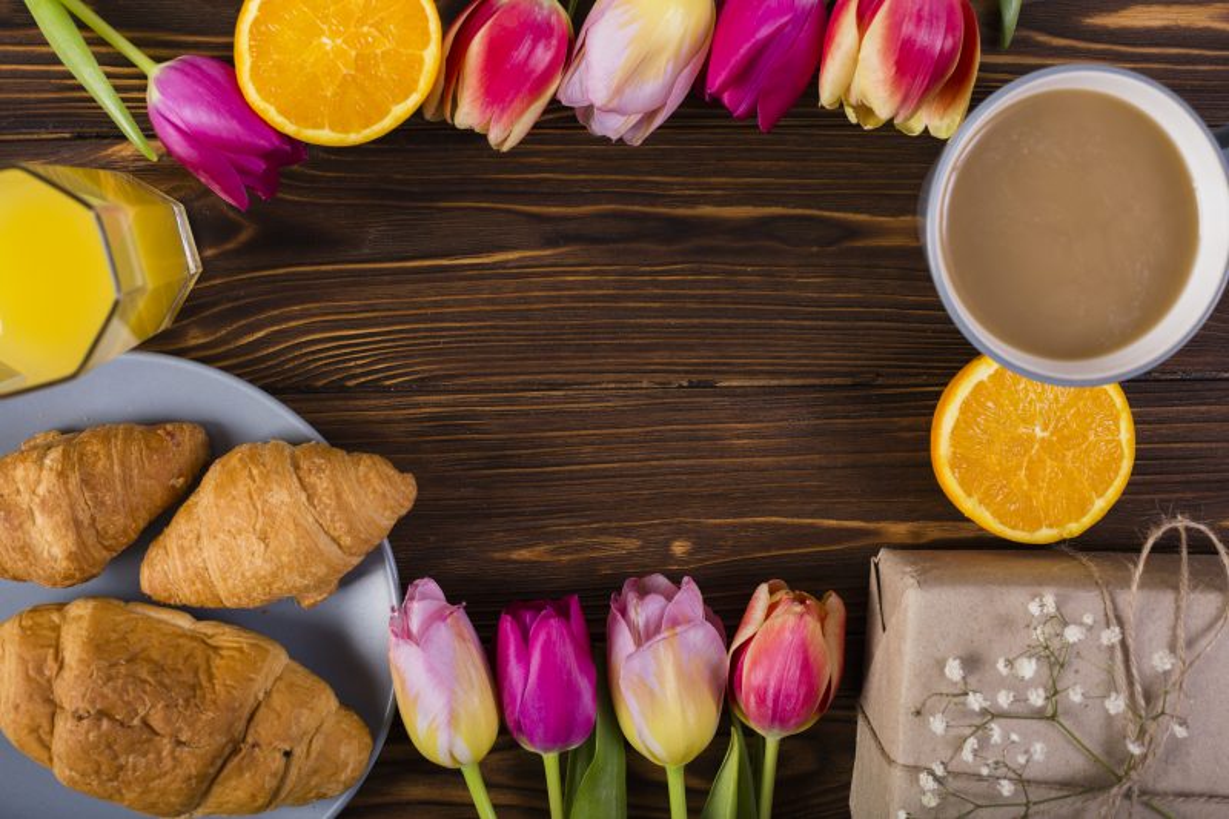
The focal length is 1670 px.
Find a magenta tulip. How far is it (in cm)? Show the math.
Location: (217, 129)
Edges: (155, 68), (275, 192)
Apparent span = √((275 - 155)² + (192 - 68)²) = 173 px
Actual span ≈ 5.9 cm
Depth = focal length × actual span / apparent span = 1670 × 5.9 / 173 = 57.0 cm
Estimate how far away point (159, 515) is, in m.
0.601
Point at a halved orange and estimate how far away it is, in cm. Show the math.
Location: (1031, 452)
Edges: (931, 431), (1129, 474)
Apparent span = √((1129 - 931)² + (474 - 431)²) = 203 px
Actual span ≈ 7.2 cm
Depth = focal length × actual span / apparent span = 1670 × 7.2 / 203 = 59.2 cm
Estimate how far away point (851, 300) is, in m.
0.618
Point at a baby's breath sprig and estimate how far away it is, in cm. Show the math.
Location: (1045, 704)
Edges: (897, 815), (1171, 652)
Apparent span = √((1171 - 897)² + (815 - 652)²) = 319 px
Actual span ≈ 11.0 cm
Depth = focal length × actual span / apparent span = 1670 × 11.0 / 319 = 57.6 cm
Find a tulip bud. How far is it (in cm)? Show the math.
Location: (665, 669)
Edges: (656, 575), (676, 767)
Apparent span = √((676 - 656)² + (767 - 575)²) = 193 px
Actual span ≈ 6.7 cm
Depth = focal length × actual span / apparent span = 1670 × 6.7 / 193 = 58.0 cm
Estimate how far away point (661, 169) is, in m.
0.611
